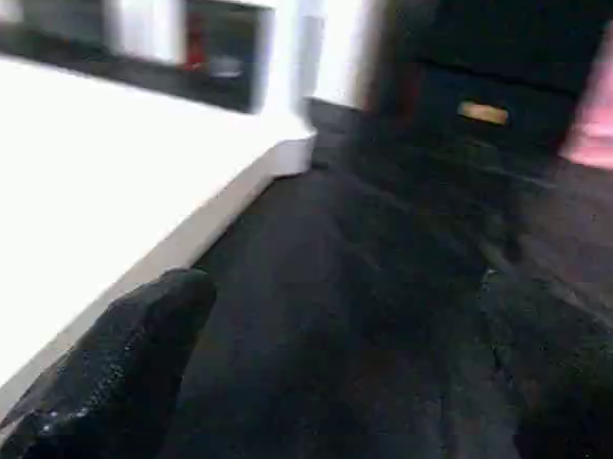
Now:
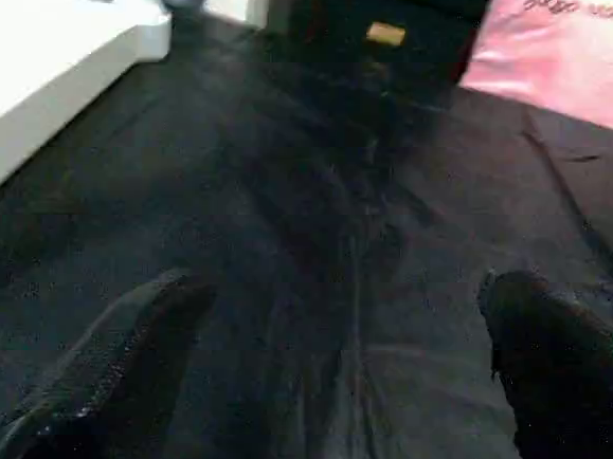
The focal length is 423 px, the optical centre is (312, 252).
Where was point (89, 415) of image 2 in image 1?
on the gripper
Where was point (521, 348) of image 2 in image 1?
on the gripper
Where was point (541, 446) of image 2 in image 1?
on the gripper
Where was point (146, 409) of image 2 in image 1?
on the gripper
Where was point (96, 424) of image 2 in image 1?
on the gripper
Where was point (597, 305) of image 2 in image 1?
out of view
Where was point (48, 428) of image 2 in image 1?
on the gripper
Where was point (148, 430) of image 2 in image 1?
on the gripper
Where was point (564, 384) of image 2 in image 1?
on the gripper
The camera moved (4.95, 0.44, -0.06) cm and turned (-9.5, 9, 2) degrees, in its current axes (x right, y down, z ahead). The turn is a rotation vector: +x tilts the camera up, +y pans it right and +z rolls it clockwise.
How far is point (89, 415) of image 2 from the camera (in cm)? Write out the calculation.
Match in image 1: it moves with the camera, so can't triangulate
Depth by eye ~ 6.2 cm
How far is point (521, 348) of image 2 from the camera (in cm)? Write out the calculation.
Match in image 1: it moves with the camera, so can't triangulate
Depth by eye ~ 8.0 cm
